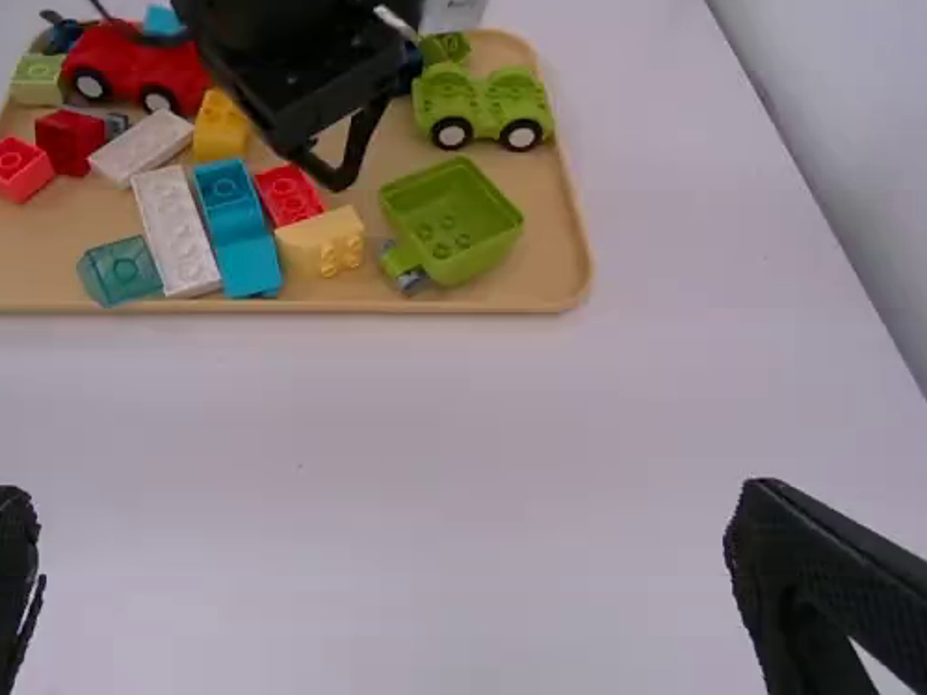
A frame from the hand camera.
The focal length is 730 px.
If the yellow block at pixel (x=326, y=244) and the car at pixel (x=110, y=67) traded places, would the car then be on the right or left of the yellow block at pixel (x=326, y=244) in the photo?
Right.
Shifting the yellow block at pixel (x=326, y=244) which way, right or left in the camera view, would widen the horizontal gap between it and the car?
Right.
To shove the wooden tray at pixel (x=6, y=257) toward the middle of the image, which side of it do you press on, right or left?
Left.
